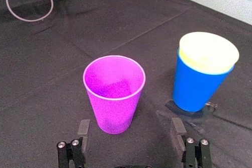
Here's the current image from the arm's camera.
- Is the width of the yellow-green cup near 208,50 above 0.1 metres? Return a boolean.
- False
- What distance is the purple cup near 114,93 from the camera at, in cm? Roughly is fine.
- About 27 centimetres.
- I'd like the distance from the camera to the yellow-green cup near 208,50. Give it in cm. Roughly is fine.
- About 22 centimetres.
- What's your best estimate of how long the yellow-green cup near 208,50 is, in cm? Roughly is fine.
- About 10 centimetres.
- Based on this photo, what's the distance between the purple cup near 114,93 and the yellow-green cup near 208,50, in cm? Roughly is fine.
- About 13 centimetres.
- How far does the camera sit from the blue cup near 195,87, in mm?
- About 231 millimetres.
